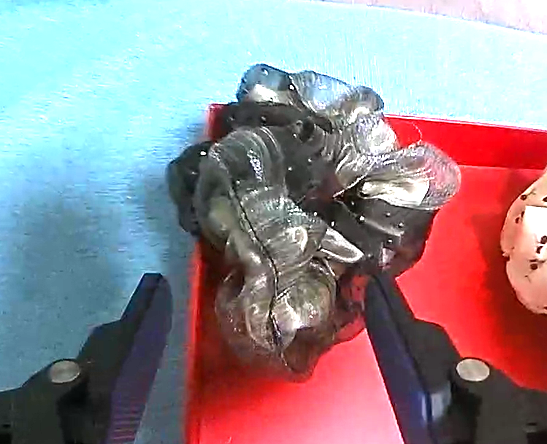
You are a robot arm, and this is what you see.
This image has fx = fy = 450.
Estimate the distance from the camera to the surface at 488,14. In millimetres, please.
309
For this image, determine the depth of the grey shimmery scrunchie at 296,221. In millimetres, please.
132
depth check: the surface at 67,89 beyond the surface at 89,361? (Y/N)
Y
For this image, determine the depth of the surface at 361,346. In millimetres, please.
179
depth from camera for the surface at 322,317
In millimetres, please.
140
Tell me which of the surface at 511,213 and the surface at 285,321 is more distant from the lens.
surface at 511,213
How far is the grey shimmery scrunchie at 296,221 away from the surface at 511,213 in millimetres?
122
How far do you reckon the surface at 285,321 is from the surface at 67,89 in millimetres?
179
